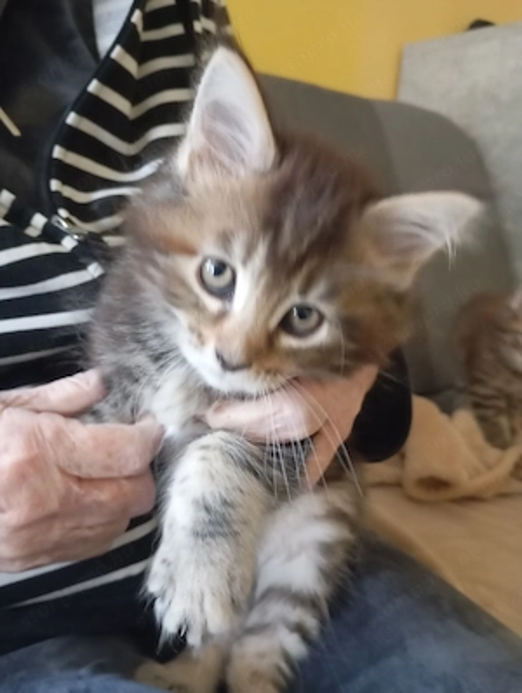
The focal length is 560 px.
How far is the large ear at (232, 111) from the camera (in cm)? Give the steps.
Edges: (227, 47), (227, 170)
Actual size ≈ 6.2 cm
Apparent size = 170 - 47 = 123 px
Distance = focal length × actual size / apparent size = 560 × 6.2 / 123 = 28.2 cm
